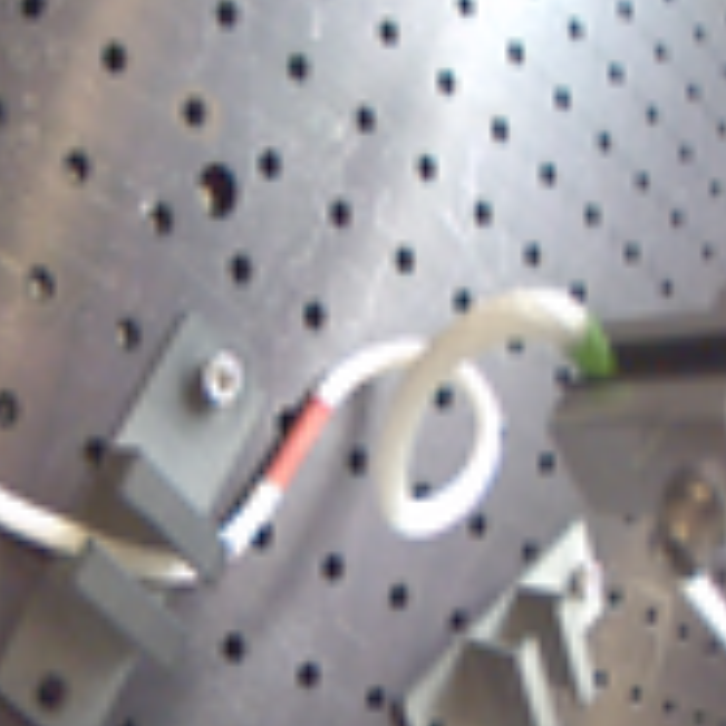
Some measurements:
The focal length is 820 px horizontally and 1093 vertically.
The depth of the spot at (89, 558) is 17.0 cm.
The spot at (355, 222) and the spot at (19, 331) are 10.1 cm apart.
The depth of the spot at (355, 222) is 24.3 cm.
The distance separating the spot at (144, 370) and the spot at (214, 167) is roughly 4.8 cm.
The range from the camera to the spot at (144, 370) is 20.8 cm.
